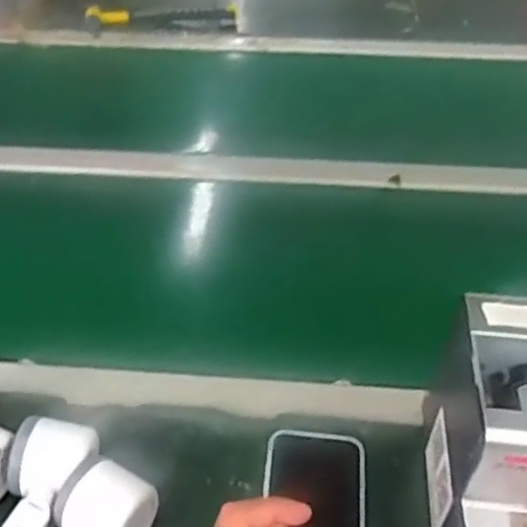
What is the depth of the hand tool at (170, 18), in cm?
116.0
